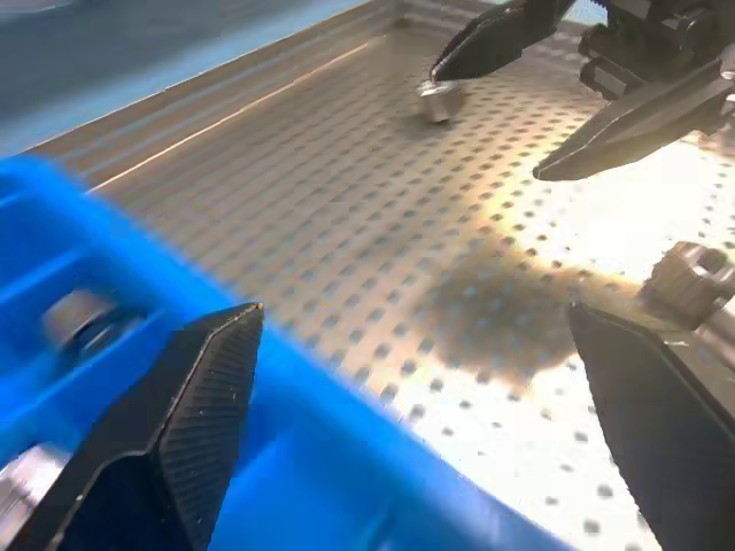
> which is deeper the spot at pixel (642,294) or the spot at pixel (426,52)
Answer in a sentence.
Of the two, the spot at pixel (642,294) and the spot at pixel (426,52), the farther is the spot at pixel (426,52).
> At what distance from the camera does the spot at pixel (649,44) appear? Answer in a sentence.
The estimated depth of the spot at pixel (649,44) from the camera is 19.2 cm.
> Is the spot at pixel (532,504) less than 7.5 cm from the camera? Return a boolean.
false
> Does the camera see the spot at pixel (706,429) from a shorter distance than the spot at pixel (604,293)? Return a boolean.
true
